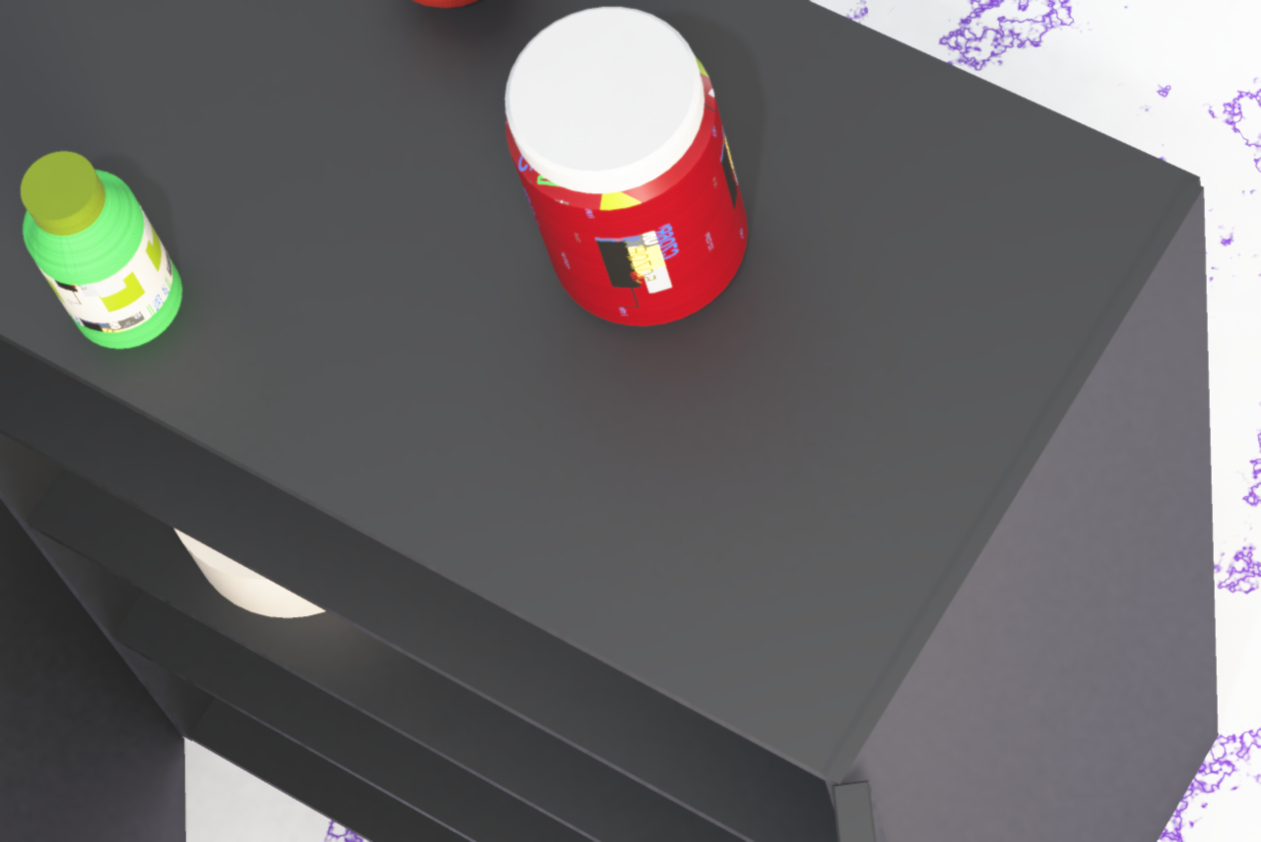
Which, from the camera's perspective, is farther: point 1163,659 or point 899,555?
point 1163,659

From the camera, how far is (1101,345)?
4.630ft

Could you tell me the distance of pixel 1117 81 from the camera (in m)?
2.175

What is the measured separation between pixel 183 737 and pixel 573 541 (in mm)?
724

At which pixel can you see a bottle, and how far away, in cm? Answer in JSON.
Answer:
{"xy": [99, 251], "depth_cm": 141.5}

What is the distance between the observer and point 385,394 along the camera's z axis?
145.1 cm

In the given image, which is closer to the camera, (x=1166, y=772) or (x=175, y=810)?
(x=1166, y=772)

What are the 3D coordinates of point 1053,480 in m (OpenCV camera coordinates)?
(0.166, 0.023, 1.431)

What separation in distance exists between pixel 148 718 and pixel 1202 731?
573mm

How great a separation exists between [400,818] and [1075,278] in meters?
0.739

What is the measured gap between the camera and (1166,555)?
1674 millimetres

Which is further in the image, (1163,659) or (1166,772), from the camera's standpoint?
(1166,772)

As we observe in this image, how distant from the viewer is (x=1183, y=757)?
193.4 centimetres

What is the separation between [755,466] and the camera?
141.3 centimetres

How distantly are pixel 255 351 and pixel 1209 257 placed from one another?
81.4cm

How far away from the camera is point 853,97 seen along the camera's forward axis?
58.07 inches

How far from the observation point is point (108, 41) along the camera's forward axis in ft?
5.058

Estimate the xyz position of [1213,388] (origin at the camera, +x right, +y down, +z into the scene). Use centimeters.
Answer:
(33.2, -1.8, 208.2)
